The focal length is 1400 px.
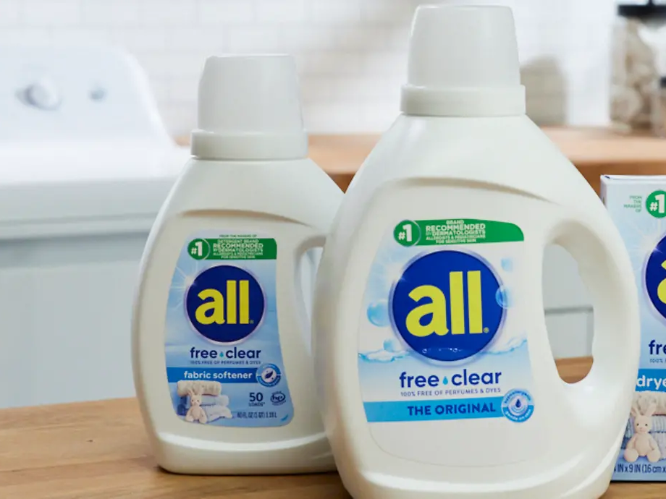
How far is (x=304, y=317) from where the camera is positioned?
674 mm

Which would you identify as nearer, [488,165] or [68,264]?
[488,165]

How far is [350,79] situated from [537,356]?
6.58 ft

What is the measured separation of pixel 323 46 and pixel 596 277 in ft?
6.41

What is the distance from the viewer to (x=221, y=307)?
2.19 feet

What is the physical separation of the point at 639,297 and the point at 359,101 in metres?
1.95

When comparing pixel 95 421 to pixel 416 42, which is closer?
pixel 416 42

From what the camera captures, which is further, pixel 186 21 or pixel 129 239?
pixel 186 21

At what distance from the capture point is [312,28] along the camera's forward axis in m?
2.51

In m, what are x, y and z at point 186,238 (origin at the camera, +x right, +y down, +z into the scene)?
(-0.07, -0.01, 0.66)

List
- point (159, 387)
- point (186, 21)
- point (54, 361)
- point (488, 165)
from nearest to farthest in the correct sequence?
point (488, 165)
point (159, 387)
point (54, 361)
point (186, 21)

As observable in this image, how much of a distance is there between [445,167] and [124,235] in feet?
4.33

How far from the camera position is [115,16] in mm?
2353

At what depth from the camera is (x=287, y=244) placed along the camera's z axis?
2.15 feet

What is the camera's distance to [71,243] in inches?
72.2

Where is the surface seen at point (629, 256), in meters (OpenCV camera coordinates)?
(0.13, 0.00, 0.63)

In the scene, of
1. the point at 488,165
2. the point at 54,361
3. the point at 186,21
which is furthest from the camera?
the point at 186,21

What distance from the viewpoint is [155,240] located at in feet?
2.18

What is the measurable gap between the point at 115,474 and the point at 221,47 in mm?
1840

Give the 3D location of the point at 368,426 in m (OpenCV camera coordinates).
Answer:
(0.01, 0.07, 0.59)

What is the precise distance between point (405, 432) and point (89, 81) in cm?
170

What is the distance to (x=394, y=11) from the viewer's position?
2.57 meters

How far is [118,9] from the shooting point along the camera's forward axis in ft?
7.73
